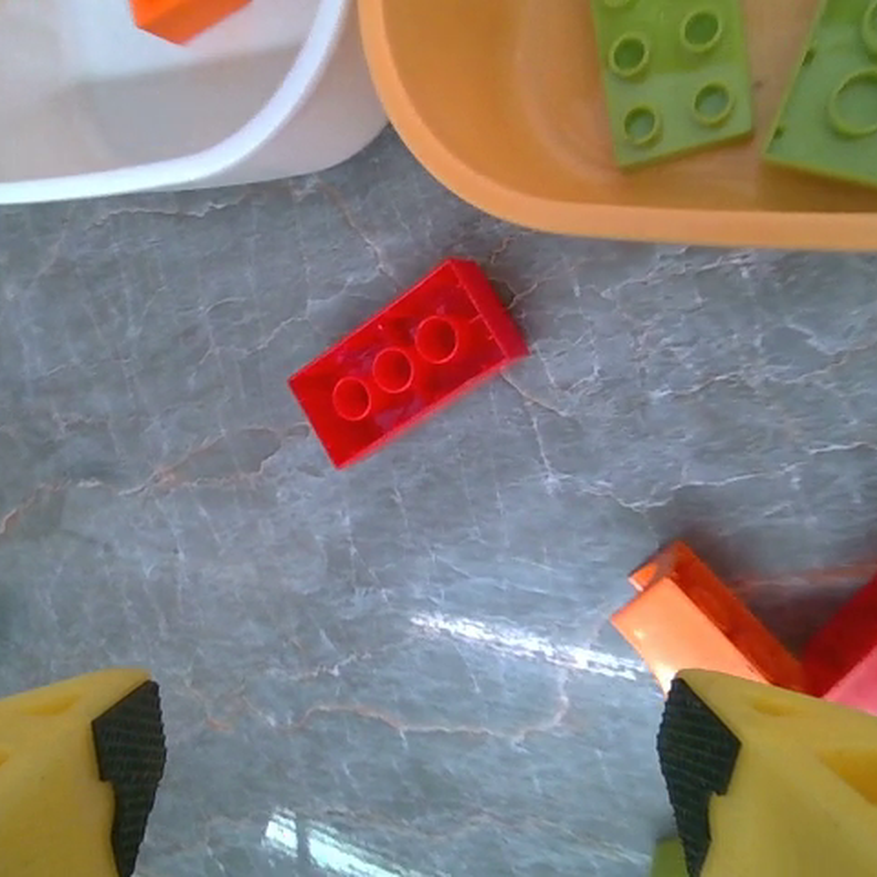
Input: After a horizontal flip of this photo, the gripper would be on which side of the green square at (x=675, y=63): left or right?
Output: right
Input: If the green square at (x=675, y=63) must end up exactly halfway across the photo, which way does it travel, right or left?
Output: left
